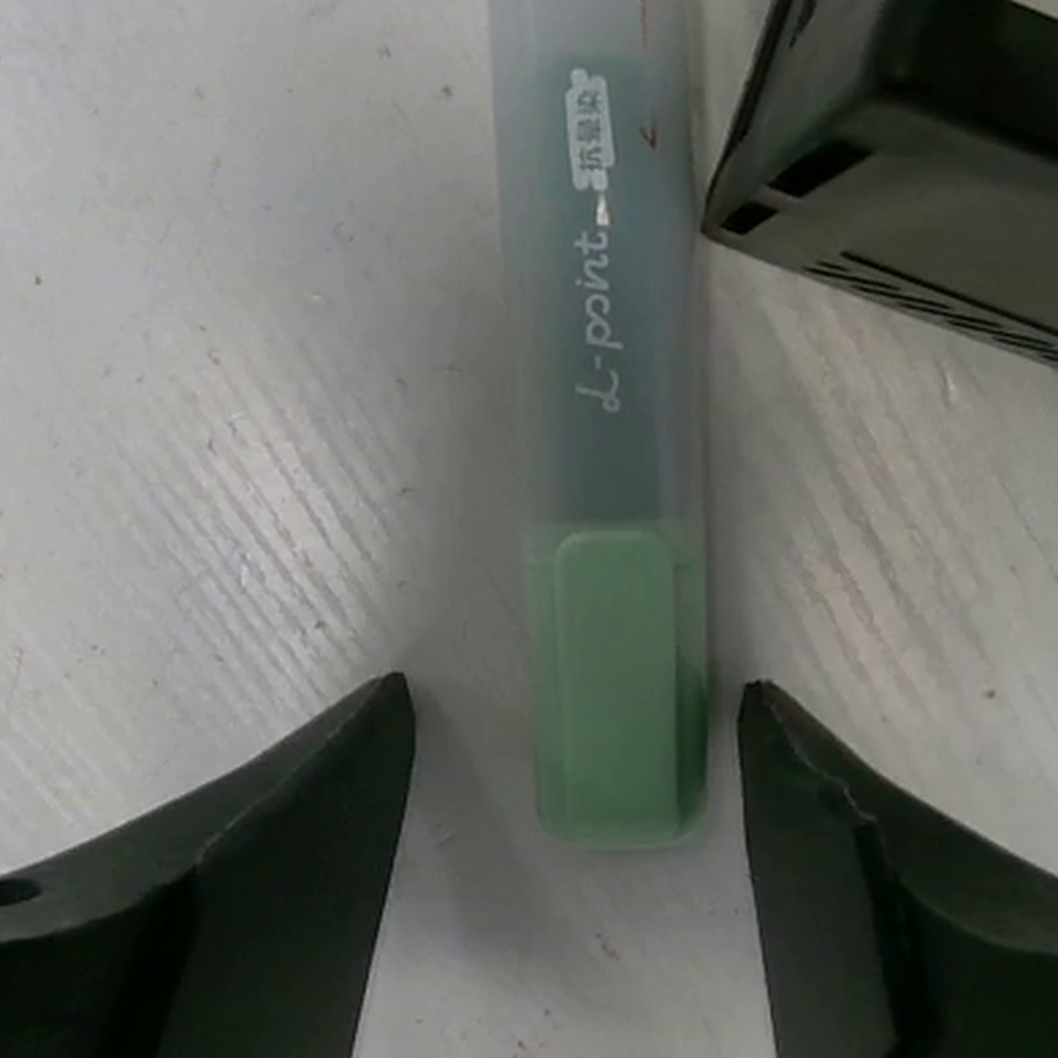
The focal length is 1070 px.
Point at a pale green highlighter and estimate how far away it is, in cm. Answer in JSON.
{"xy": [619, 462], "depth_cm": 12.9}
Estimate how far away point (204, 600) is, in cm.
14.6
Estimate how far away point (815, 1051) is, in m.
0.100
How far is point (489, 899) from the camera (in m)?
0.157
